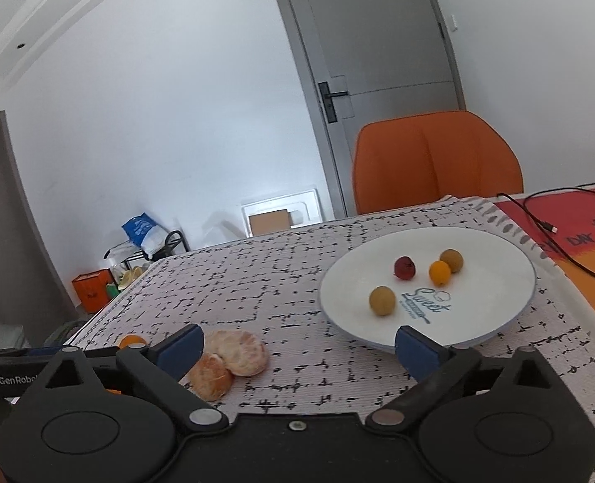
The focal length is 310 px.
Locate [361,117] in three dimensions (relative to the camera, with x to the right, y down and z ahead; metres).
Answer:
(0.347, -0.678, 1.571)

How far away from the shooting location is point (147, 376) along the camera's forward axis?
0.067m

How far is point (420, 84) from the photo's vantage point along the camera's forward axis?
145.1cm

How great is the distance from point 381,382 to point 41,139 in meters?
2.920

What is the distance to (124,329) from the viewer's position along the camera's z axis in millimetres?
380

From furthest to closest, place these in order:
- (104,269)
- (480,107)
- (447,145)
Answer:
1. (104,269)
2. (480,107)
3. (447,145)

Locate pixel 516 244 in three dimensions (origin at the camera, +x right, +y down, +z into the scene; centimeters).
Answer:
(26.9, 0.1, 31.4)

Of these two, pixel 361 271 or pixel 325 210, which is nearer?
pixel 361 271

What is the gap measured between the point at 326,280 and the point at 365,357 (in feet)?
0.298

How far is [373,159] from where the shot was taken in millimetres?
742

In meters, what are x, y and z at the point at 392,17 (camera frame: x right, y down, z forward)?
(0.518, -1.238, 1.322)

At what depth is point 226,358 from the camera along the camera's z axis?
26.4 centimetres

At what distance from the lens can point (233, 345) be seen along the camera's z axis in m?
0.277

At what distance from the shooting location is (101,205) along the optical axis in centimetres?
201.2

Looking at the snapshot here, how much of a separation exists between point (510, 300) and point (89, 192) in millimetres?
2542

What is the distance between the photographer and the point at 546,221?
0.358 metres

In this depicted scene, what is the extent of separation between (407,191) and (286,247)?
1.337 ft

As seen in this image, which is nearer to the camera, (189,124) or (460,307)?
(460,307)

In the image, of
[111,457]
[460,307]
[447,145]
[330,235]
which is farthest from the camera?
[447,145]

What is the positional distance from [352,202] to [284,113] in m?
0.634

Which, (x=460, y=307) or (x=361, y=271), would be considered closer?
(x=460, y=307)

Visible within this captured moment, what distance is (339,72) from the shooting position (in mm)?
1493

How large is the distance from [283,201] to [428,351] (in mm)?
1735
